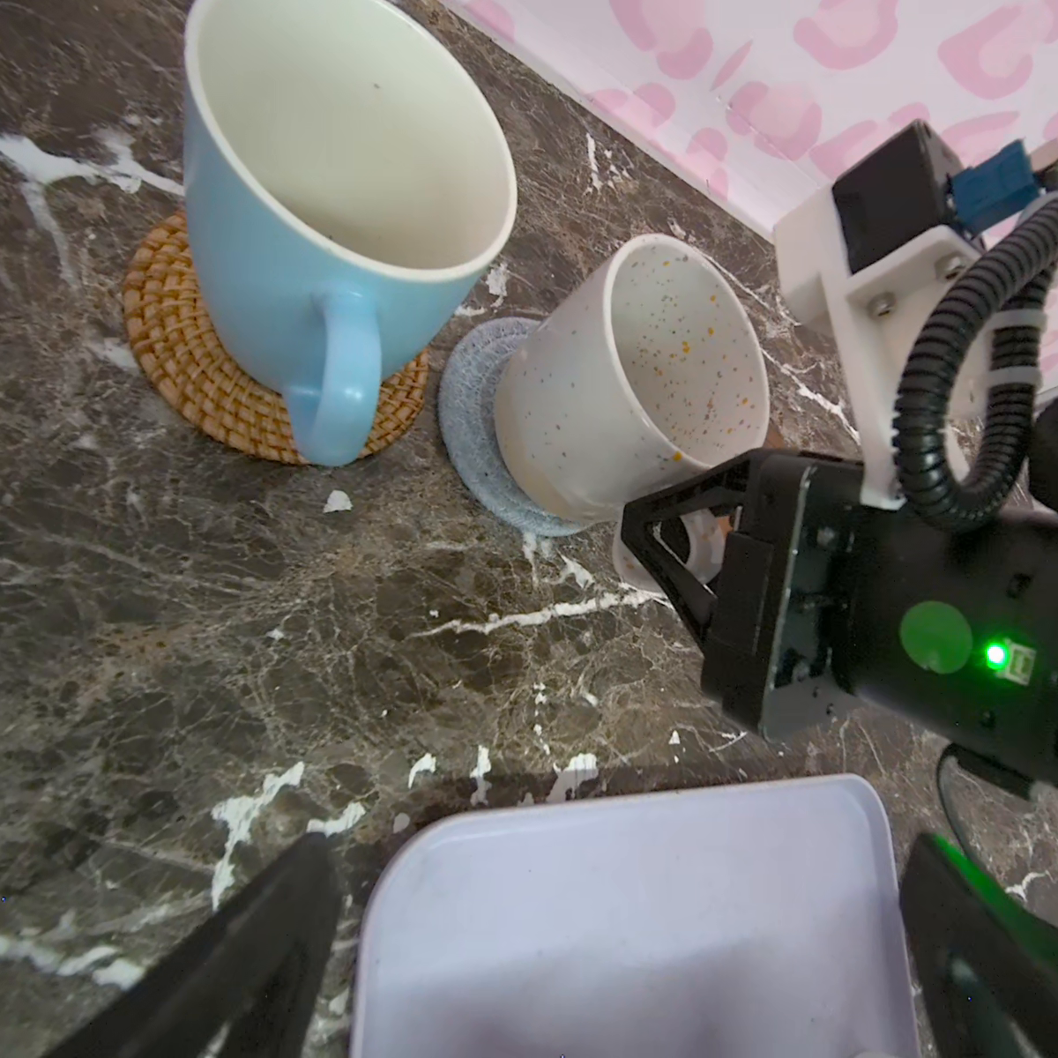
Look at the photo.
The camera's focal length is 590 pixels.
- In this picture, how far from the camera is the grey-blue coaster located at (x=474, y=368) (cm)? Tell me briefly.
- The grey-blue coaster located at (x=474, y=368) appears at a camera distance of 28.0 centimetres.
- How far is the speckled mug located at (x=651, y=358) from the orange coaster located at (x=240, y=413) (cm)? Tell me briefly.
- The speckled mug located at (x=651, y=358) and the orange coaster located at (x=240, y=413) are 17.3 centimetres apart.
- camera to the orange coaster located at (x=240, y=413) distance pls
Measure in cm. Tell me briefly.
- The orange coaster located at (x=240, y=413) has a depth from the camera of 21.6 centimetres.
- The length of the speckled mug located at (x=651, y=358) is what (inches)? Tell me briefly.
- Tip to tip, the speckled mug located at (x=651, y=358) measures about 4.6 inches.
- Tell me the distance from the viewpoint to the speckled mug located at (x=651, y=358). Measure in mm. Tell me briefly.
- Measured from the camera, the speckled mug located at (x=651, y=358) is 287 millimetres away.
